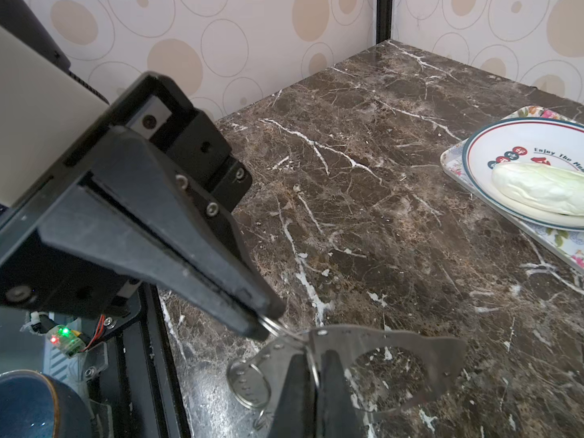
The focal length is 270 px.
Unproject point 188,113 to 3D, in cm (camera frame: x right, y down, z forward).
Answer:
(-5.0, -4.9, 13.7)

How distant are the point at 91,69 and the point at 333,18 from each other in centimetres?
53.7

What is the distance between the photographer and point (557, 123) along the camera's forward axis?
356mm

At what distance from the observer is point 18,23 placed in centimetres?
14.0

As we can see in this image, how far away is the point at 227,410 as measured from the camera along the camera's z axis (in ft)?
0.88

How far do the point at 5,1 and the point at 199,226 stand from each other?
0.15 m

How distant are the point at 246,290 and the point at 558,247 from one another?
371mm

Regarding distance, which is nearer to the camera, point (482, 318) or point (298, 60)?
point (482, 318)

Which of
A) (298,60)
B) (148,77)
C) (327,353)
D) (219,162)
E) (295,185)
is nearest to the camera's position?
(327,353)

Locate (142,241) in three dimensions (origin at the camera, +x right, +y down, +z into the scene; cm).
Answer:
(-4.8, 0.7, 9.2)

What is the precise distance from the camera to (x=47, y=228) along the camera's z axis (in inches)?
3.78

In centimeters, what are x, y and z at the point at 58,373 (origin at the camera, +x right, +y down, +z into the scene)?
(-25.6, 16.0, 32.5)

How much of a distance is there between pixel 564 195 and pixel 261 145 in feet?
1.47

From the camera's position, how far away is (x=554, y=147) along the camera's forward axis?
34.9cm

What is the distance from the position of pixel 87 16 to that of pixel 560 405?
774 mm

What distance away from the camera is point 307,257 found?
34.8cm

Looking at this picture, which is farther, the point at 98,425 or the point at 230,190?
the point at 98,425

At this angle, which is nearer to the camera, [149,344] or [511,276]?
[511,276]

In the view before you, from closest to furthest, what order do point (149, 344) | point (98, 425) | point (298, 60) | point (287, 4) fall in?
point (98, 425)
point (149, 344)
point (287, 4)
point (298, 60)

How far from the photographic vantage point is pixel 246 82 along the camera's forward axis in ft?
2.15

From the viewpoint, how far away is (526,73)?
1.600ft

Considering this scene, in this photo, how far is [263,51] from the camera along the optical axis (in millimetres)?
635

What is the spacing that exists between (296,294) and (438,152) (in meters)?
0.31
